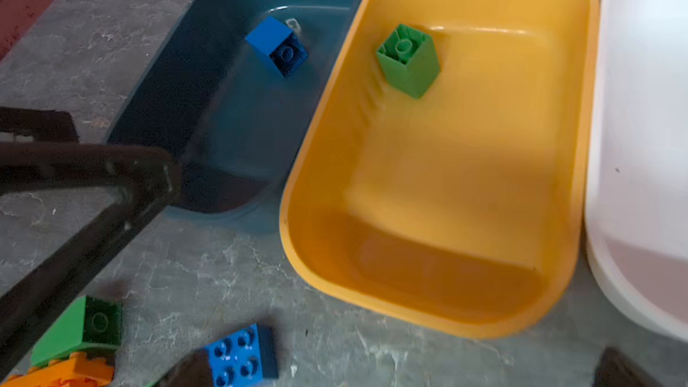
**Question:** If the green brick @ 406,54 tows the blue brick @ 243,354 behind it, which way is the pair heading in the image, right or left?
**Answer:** right

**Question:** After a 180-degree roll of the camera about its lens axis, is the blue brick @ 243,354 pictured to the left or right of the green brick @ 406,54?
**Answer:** right

